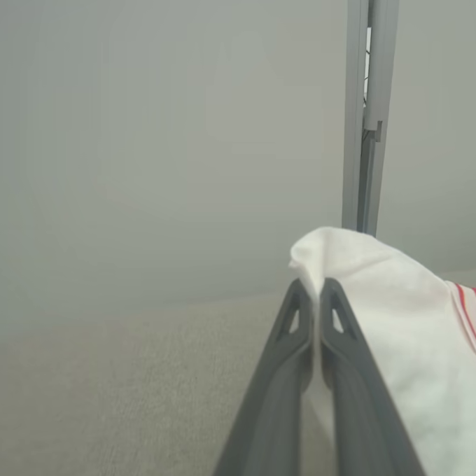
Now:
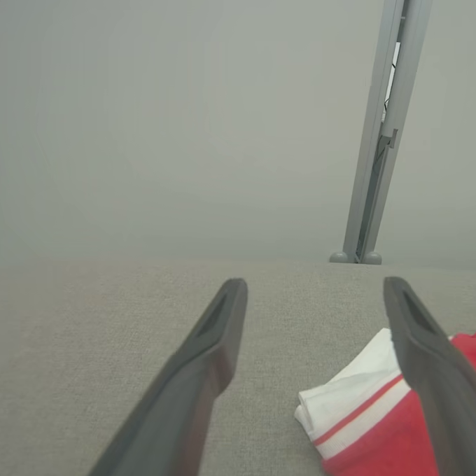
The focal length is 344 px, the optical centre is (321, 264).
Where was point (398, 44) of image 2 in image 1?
[370, 29]
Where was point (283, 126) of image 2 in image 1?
[256, 136]
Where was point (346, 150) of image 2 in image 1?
[329, 152]
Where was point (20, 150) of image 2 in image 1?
out of view
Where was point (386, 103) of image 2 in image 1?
[365, 94]
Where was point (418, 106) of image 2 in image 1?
[400, 93]
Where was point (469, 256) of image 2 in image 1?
[474, 244]
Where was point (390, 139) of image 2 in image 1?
[374, 133]
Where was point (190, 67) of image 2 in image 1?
[139, 86]
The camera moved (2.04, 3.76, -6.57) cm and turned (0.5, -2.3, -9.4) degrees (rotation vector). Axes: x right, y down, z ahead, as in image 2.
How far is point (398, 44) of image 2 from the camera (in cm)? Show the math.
In image 1: (370, 29)
Lens distortion: too large to triangulate
Estimated depth ≈ 57.0 cm
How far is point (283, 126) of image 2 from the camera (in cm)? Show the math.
In image 1: (256, 136)
Lens distortion: small
Corrected for the turn = (256, 136) rotated by (-0.5, 2.3, 9.4) degrees = (292, 132)
Parallax in x = 292 − 283 = 9 px, too small to triangulate
Estimated depth ≈ 61.2 cm
